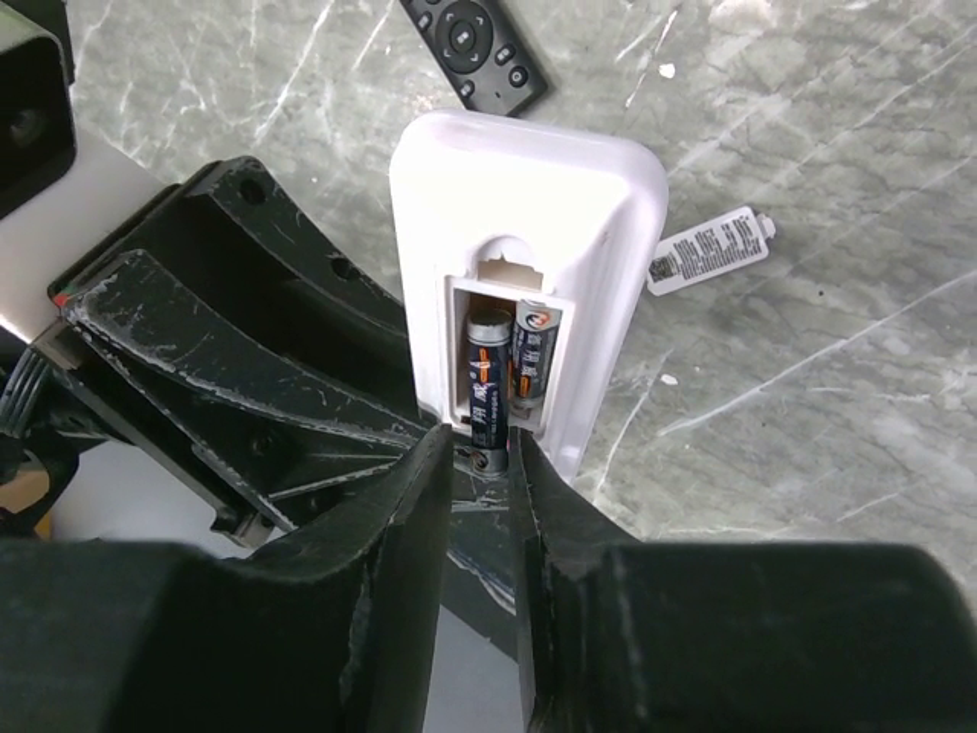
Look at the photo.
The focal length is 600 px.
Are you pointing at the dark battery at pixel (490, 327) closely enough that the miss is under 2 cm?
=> no
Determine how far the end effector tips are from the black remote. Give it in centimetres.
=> 19.8 cm
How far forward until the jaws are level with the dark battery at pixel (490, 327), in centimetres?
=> 0.7 cm
